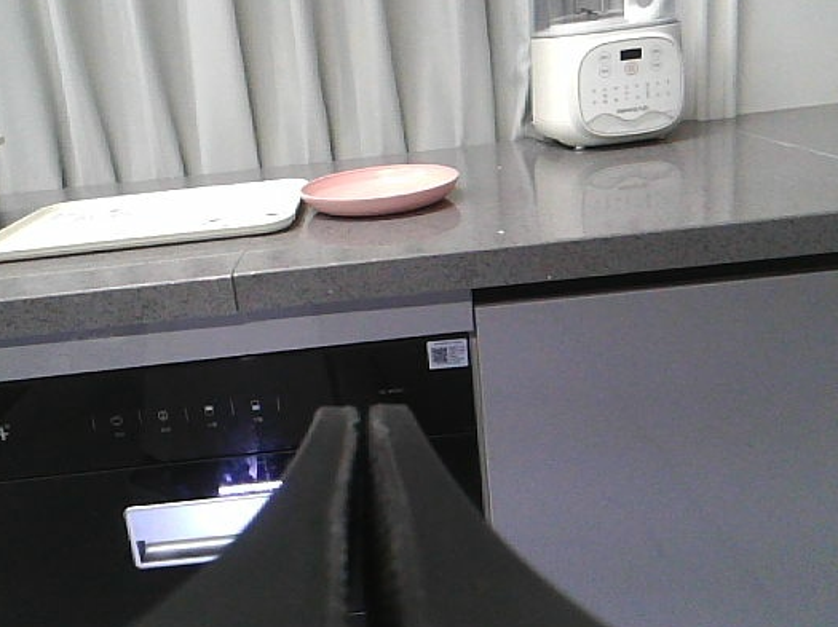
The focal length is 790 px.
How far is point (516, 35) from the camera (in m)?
1.316
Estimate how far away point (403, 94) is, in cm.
135.3
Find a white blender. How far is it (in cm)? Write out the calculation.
Location: (608, 72)
Edges: (533, 28), (679, 28)
Apparent span = 679 - 533 = 146 px
Physical span ≈ 22.2 cm
Distance from the camera = focal length · physical span / apparent span = 790 · 22.2 / 146 = 120.1 cm
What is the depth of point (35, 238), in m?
0.980
